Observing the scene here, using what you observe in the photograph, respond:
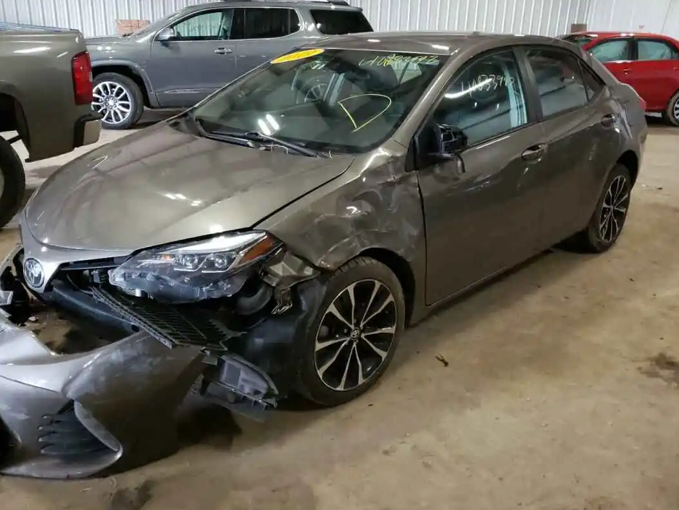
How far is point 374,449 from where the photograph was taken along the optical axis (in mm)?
2544

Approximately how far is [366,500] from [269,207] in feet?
3.62

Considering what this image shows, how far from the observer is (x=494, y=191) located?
3.19 metres

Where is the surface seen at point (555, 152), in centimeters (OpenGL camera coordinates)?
(118, 56, -357)

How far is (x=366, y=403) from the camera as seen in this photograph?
9.27ft

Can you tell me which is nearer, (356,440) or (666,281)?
(356,440)

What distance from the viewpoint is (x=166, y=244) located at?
227 cm

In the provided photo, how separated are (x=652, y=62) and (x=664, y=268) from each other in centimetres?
633

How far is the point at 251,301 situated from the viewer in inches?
91.3

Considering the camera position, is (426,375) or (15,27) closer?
(426,375)

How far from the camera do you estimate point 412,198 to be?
9.14ft

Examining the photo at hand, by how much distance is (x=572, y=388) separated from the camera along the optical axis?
301cm

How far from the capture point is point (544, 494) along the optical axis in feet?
7.74

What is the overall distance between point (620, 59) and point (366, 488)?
30.1 ft

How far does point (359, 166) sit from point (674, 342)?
6.68 ft

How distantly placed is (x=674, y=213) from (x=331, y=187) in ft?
13.9

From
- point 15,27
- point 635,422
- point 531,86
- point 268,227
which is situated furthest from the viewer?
point 15,27

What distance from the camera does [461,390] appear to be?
9.69 feet

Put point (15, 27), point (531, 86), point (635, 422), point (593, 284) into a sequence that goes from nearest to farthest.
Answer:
point (635, 422) → point (531, 86) → point (593, 284) → point (15, 27)

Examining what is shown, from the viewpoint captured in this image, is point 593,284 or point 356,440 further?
point 593,284

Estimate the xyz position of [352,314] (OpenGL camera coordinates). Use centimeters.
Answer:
(5, -24, -265)

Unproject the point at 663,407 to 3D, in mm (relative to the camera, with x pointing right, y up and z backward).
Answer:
(1426, -671, -2906)

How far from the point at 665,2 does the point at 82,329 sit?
15.3 m
